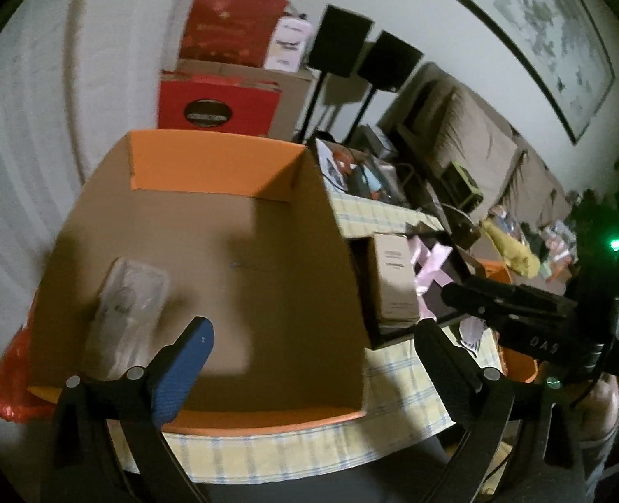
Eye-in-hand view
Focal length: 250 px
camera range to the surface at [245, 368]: 0.220 meters.
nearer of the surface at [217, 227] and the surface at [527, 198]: The surface at [217, 227].
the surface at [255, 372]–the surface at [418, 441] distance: 0.206 meters.
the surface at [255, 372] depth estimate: 0.220 meters.
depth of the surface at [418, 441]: 0.214 meters.
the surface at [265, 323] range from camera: 0.255 meters.
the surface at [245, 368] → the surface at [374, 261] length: 0.191 meters.
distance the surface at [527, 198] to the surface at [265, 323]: 1.684 meters.
